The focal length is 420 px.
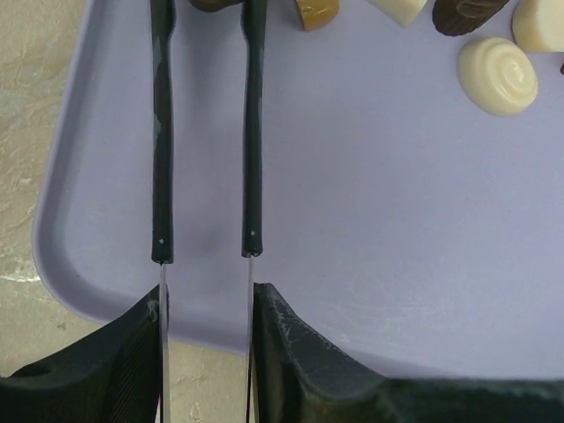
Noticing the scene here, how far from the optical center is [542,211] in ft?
0.708

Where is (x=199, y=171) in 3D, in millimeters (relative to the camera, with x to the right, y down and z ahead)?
(-36, -17, 180)

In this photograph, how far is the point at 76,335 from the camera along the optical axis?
0.177 metres

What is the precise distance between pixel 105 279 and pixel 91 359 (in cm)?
10.6

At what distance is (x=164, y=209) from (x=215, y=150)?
0.067 metres

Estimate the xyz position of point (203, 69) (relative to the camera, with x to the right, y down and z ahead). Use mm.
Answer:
(-34, -60, 177)

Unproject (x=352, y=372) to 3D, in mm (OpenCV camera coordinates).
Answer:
(13, 31, 81)

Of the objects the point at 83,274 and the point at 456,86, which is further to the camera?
the point at 456,86

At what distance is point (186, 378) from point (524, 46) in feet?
0.701

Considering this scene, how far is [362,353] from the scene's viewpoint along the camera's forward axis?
20.3cm

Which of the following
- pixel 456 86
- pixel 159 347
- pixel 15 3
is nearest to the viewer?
pixel 159 347

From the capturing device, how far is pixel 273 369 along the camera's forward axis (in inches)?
3.20

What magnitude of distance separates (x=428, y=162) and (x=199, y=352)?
137 mm

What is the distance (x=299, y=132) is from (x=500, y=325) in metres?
0.138

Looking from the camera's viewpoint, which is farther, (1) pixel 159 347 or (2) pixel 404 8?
(2) pixel 404 8

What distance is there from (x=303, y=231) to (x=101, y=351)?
0.121 m

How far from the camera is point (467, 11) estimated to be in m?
0.186

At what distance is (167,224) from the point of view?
120mm

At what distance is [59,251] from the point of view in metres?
0.169

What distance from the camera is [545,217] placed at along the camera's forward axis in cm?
21.6

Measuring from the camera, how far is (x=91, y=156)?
0.559 feet

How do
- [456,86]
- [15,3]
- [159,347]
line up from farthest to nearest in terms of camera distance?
[456,86] → [15,3] → [159,347]

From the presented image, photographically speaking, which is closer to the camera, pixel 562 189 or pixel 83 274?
pixel 83 274
